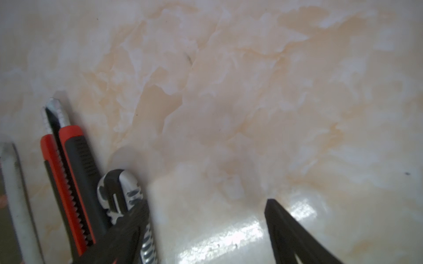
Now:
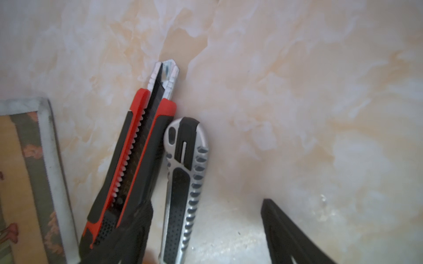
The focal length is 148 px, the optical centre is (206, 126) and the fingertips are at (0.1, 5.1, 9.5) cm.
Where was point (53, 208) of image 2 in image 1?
[21, 258]
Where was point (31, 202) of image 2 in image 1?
out of view
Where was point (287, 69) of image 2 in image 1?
[252, 131]
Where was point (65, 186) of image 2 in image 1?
[35, 234]
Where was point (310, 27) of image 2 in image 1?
[270, 97]
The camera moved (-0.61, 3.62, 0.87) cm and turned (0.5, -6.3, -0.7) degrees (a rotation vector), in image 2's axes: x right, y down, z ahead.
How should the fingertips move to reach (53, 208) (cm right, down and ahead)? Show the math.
In image 1: (21, 258)
Lens distortion: small, but non-square pixels can throw off triangulation
Depth ~ 13.9 cm
Right of the camera ~ -14.4 cm
Down from the camera ~ 7.2 cm
Offset = (right, down, depth) - fingertips = (-14.4, 7.2, 13.9) - (0.1, 5.1, 9.5) = (-14.5, 2.1, 4.4) cm
If I closed now, would that point be between the fingertips? no
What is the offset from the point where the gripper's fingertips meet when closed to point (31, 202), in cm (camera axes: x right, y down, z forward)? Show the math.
In image 1: out of view, so can't triangulate
Depth ~ 13.0 cm
Right of the camera ~ -15.4 cm
Down from the camera ~ 6.3 cm
Offset = (right, down, depth) - fingertips = (-15.4, 6.3, 13.0) - (0.1, 5.1, 9.5) = (-15.5, 1.2, 3.5) cm
If I closed now, would that point be between the fingertips? no
